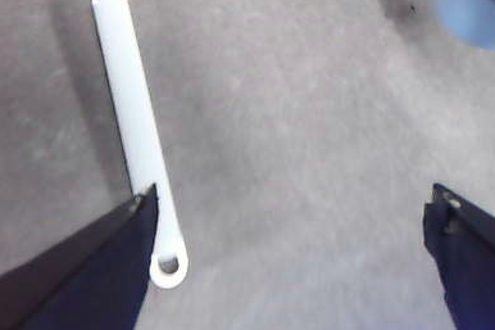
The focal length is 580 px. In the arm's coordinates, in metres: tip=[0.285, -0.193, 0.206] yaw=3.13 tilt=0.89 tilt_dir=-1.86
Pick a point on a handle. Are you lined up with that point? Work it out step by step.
Handle: at (112, 10)
Going straight down, the gripper lands at: (176, 314)
Offset right in the picture ≈ -0.054 m
Offset up in the picture ≈ 0.155 m
Picture right, in the arm's axes = (cos(yaw), sin(yaw)) = (cos(3.13), sin(3.13)) = (-1.000, 0.012)
Picture up, in the arm's axes = (-sin(yaw), cos(yaw)) = (-0.012, -1.000)
Move = offset right × picture right + offset up × picture up = -0.054 × (-1.000, 0.012) + 0.155 × (-0.012, -1.000) = (0.052, -0.156) m
New position = tip + move = (0.285, -0.193) + (0.052, -0.156) = (0.337, -0.349) m
Length of the move = √(0.052² + (-0.156)²) = 0.164 m
Lined up (within 0.02 m)? 0.164 ≥ 0.02, so no
